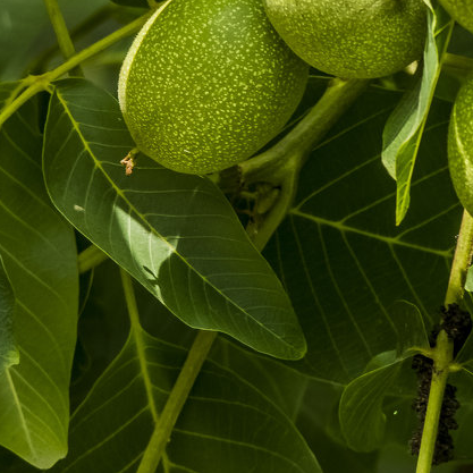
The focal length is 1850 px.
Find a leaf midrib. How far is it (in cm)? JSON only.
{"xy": [151, 226], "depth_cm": 45.2}
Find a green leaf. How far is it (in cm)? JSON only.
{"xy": [30, 275], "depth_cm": 46.9}
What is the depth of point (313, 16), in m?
0.42
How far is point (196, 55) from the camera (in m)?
0.44
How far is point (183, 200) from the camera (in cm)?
45.6
